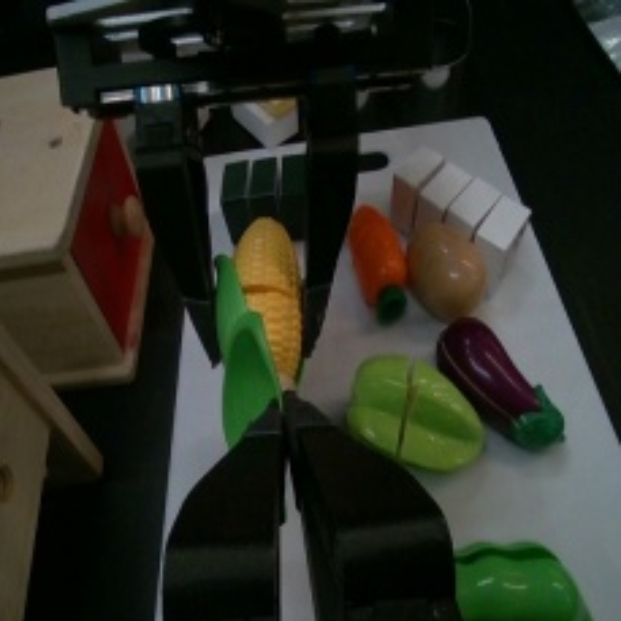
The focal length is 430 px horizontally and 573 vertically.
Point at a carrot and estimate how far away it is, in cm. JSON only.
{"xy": [378, 258], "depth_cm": 27.0}
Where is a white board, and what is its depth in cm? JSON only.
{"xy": [549, 321], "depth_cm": 26.2}
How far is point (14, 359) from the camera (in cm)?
19.0
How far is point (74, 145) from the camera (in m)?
0.264
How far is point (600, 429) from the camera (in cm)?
22.8
